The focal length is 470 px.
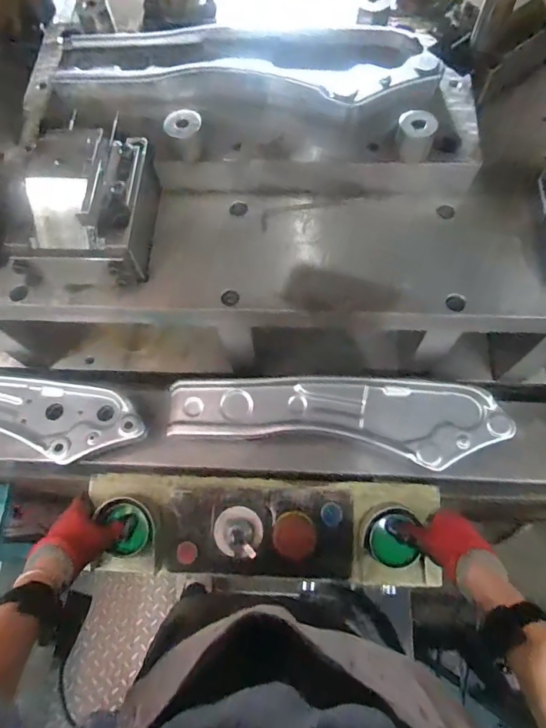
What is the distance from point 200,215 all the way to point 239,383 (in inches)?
8.75

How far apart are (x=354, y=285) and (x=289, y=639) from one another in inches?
13.29

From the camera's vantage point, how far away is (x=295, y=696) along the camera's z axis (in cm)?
26.7

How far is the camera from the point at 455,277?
0.56 m

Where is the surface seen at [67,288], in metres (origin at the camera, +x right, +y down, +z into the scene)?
(-0.225, -0.083, 0.512)

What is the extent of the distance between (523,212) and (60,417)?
2.162ft

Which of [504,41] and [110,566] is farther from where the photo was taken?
[110,566]

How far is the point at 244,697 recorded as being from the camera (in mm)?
266

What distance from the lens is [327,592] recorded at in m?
0.68

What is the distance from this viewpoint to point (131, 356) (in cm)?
68.8

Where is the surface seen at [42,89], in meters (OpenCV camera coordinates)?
(-0.280, -0.333, 0.570)

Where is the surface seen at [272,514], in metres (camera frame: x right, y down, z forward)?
(-0.001, 0.213, 0.663)

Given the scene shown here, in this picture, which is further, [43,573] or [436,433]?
[436,433]

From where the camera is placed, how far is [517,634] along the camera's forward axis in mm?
469

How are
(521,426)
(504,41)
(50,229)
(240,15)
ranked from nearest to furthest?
(50,229) → (504,41) → (240,15) → (521,426)

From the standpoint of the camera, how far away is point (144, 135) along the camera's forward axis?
0.54 meters

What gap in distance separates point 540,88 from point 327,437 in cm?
54.7

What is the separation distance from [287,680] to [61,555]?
379 mm

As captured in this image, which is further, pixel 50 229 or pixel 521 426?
pixel 521 426

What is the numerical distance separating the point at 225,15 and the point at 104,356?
49.2 centimetres

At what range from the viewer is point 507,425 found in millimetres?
599

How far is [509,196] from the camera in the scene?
1.835 ft

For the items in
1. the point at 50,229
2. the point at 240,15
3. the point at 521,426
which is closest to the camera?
the point at 50,229
